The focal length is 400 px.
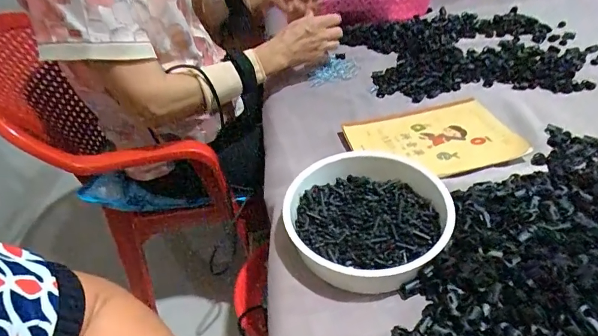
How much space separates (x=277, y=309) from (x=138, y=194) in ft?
1.620

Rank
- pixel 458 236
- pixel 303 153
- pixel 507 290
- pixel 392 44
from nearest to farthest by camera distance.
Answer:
pixel 507 290, pixel 458 236, pixel 303 153, pixel 392 44

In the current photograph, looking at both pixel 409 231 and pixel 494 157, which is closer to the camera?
pixel 409 231

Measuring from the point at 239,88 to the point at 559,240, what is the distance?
0.468 meters

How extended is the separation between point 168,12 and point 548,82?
23.98 inches

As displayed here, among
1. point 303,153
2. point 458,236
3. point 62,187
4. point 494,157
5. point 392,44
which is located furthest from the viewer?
point 62,187

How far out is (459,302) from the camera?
335 mm

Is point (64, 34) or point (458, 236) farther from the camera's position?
point (64, 34)

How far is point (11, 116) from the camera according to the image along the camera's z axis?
64.7 cm

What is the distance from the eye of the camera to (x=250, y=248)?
2.557 feet

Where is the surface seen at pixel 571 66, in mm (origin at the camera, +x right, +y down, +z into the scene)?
(444, -166, 654)

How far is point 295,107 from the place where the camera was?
648 mm

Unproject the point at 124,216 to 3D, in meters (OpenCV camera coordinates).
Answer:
(-0.357, 0.099, 0.821)

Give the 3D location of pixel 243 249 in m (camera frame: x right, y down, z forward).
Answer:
(-0.108, 0.158, 0.778)

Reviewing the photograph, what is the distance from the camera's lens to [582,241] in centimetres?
34.1

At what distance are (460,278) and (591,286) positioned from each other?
0.303 feet

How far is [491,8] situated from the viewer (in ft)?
2.801

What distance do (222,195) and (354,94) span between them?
302mm

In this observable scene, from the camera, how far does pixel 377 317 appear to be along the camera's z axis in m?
0.354

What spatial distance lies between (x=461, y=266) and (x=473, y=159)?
20.0cm

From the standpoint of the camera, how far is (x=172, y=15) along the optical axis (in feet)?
2.091

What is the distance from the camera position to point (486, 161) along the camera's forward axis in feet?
1.645

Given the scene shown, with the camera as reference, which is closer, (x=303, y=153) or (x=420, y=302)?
(x=420, y=302)
